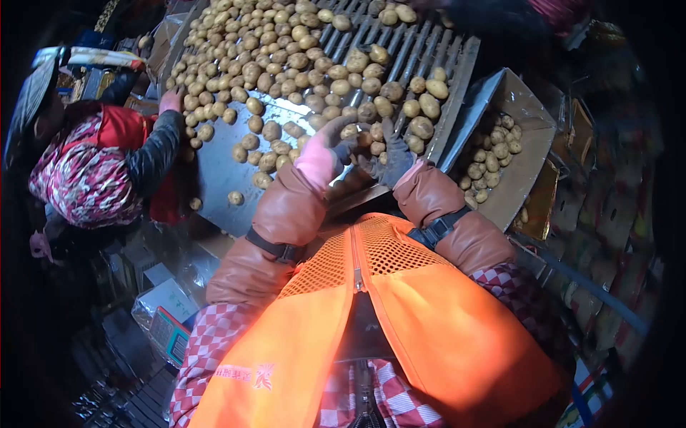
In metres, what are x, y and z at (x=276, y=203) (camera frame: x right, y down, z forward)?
(-0.085, -0.005, 0.305)

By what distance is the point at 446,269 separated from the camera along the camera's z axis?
21.0 cm

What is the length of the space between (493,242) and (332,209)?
356 millimetres

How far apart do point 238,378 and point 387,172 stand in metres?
0.387

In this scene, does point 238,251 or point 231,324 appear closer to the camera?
point 231,324

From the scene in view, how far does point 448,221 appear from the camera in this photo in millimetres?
328

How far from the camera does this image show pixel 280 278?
0.315 meters

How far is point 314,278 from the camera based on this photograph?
0.260 meters

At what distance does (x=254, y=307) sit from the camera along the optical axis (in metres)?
0.274

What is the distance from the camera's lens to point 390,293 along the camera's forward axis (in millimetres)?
191

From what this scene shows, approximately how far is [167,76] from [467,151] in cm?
111.1

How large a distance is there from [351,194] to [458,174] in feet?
1.225

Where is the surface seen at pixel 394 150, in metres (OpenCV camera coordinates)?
(0.106, -0.102, 0.382)

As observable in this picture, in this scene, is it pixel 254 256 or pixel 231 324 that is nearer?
pixel 231 324

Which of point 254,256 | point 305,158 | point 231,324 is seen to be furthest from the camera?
point 305,158

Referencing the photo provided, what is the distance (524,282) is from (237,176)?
0.685 metres

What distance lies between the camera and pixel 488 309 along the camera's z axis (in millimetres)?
148

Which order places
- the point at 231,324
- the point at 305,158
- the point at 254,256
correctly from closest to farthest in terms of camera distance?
the point at 231,324 < the point at 254,256 < the point at 305,158

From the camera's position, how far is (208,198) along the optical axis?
62.5 cm

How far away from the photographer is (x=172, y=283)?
0.893 m

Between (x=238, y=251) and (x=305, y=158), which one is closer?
(x=238, y=251)

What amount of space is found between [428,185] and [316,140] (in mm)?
199

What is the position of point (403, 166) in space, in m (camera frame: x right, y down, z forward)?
(0.122, -0.073, 0.378)
